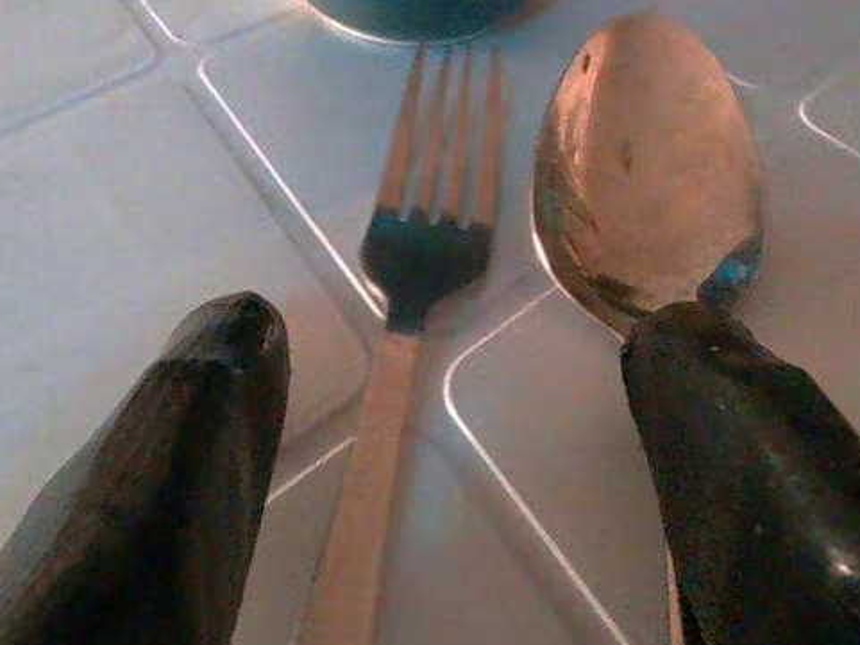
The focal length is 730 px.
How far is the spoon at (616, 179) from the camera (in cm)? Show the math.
Actual size ≈ 3.9 cm
Edge pixels: (533, 206), (751, 137)
Apparent size = sqrt((751 - 533)^2 + (206 - 137)^2) = 229 px
Distance from the camera = focal length * actual size / apparent size = 730 * 3.9 / 229 = 12.4 cm
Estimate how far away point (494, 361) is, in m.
0.118
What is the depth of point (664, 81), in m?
0.125
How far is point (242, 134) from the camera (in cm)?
15.2
